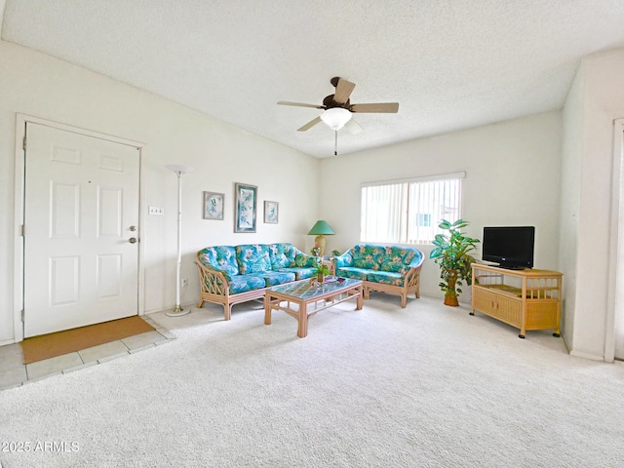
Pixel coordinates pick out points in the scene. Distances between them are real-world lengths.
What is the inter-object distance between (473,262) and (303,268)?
8.72 ft

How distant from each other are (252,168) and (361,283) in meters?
2.74

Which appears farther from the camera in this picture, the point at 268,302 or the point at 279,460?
the point at 268,302

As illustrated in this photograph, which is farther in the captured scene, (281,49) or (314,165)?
(314,165)

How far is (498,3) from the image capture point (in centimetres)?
187

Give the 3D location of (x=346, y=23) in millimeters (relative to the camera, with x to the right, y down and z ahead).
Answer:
(275, -1667, 2078)

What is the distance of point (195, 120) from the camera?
3846mm

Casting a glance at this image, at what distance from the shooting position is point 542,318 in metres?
2.91

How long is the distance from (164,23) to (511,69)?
10.7ft

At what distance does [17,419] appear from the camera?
153cm

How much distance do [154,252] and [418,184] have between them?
4.39 m

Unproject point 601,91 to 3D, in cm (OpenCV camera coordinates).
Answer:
(264, -130, 239)

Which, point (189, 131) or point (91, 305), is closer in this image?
point (91, 305)

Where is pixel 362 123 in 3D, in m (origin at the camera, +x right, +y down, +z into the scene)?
(0.76, -1.68, 3.98)

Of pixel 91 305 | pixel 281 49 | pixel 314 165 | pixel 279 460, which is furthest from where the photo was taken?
pixel 314 165

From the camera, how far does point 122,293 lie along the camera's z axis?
10.6 ft

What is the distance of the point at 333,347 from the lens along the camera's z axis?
8.44 feet

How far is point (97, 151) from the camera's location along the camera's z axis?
117 inches

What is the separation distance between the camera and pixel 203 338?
2.72 m

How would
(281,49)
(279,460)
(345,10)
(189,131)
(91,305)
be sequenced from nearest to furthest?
(279,460)
(345,10)
(281,49)
(91,305)
(189,131)

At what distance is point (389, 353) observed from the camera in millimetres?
2471

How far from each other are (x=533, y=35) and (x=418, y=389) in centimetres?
298

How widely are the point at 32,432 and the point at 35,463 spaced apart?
10.9 inches
